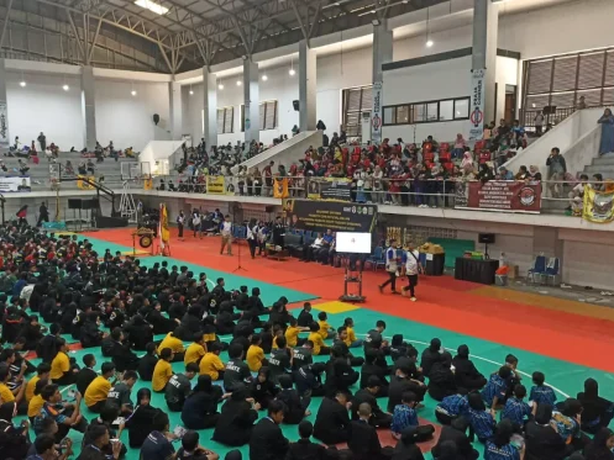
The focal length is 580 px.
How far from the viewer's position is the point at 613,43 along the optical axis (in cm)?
2756

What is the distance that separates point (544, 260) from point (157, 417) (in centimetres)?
1678

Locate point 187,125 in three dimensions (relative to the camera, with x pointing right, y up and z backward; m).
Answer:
(-11.32, 9.92, -54.09)

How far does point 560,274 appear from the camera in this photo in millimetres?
21066

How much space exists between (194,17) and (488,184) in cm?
3269

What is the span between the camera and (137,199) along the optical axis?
4378 centimetres

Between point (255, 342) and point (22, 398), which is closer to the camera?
point (22, 398)

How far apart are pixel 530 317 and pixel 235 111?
36.9 metres

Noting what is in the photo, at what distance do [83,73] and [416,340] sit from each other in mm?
41103

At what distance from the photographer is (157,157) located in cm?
5021

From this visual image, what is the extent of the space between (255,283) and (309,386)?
1154 centimetres

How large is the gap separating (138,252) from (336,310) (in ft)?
47.7

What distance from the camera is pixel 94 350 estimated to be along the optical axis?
1340 cm

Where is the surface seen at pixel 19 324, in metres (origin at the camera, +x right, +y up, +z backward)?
(-6.59, -2.18, -13.00)

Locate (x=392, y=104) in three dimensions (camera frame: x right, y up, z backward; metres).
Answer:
(4.70, 6.96, -32.00)

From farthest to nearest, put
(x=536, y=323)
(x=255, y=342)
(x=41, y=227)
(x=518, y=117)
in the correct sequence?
1. (x=41, y=227)
2. (x=518, y=117)
3. (x=536, y=323)
4. (x=255, y=342)

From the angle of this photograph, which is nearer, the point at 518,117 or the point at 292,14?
the point at 518,117

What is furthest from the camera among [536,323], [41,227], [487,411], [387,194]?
[41,227]

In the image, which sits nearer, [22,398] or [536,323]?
[22,398]

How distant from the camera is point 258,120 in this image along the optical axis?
4521 centimetres

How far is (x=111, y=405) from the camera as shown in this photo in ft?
26.8

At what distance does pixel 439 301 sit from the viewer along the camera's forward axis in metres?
18.9

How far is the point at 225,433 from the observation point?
28.6 ft
